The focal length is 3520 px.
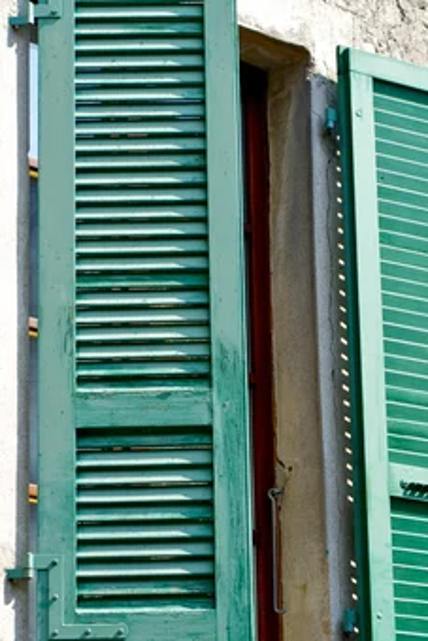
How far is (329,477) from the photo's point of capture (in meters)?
8.31

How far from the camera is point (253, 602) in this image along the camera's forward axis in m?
7.48

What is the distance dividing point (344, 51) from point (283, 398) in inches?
34.1

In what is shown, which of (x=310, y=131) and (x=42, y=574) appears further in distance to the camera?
(x=310, y=131)

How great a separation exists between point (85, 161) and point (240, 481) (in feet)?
2.71

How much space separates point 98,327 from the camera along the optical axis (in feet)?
25.0

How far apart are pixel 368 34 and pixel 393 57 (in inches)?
3.5

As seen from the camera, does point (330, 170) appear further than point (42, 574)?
Yes

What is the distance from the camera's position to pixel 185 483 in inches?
297

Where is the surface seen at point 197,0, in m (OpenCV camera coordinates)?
(-0.04, -0.74, 8.15)

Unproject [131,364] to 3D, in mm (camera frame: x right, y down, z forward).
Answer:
(-180, 96, 7632)

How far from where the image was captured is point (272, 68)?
894 cm

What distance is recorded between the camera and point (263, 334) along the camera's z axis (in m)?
8.64

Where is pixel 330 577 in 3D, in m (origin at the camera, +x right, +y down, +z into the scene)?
(0.27, 0.60, 8.19)

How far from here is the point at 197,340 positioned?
7699mm

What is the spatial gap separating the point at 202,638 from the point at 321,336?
131 centimetres

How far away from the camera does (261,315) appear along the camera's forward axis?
865 cm

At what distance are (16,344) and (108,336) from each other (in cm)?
20

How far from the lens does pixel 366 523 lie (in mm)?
8080

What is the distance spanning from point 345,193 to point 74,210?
989mm
